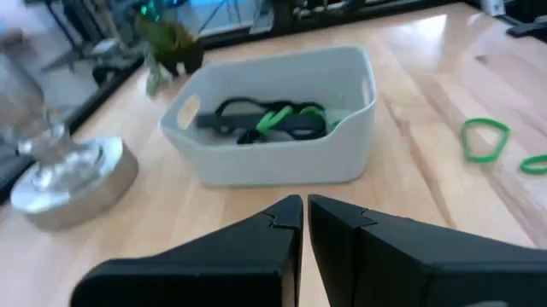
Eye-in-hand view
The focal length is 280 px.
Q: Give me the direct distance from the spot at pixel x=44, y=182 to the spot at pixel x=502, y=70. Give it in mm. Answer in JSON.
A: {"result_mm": 559}
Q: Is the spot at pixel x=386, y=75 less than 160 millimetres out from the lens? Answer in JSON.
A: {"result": false}
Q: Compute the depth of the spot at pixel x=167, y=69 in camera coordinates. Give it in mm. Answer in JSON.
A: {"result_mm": 544}
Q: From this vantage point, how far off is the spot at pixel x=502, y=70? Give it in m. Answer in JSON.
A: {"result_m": 0.349}
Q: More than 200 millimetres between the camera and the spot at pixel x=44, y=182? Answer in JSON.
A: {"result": true}
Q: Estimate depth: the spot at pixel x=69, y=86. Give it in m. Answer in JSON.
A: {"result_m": 3.257}
